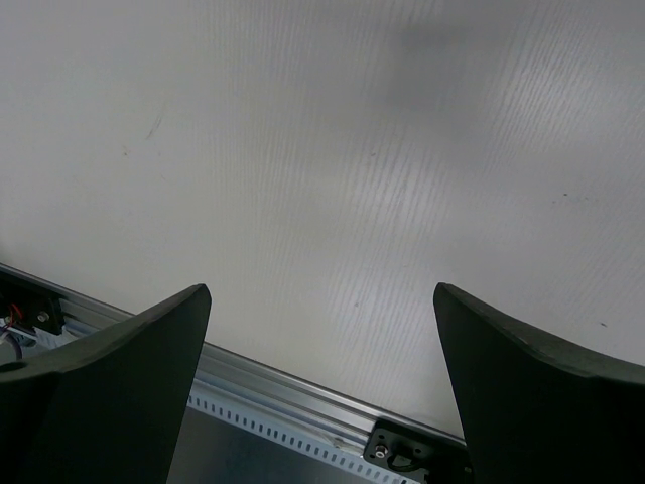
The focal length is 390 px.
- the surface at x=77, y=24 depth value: 298 millimeters
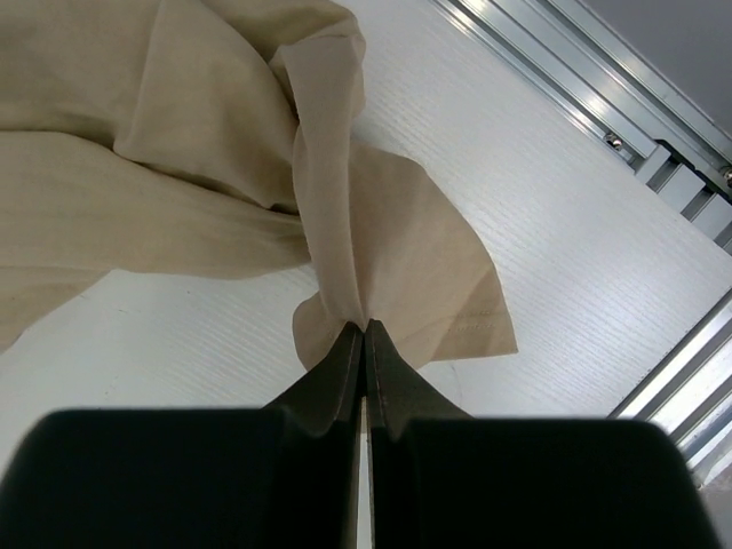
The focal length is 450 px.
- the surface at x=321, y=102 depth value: 170 millimeters
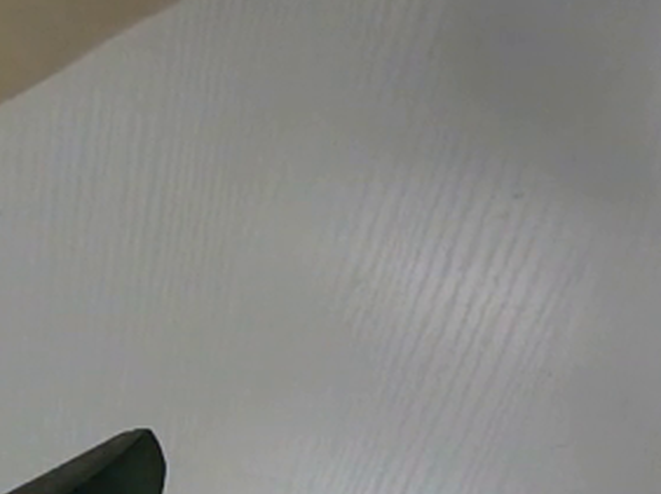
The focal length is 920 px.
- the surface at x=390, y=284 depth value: 316 millimeters
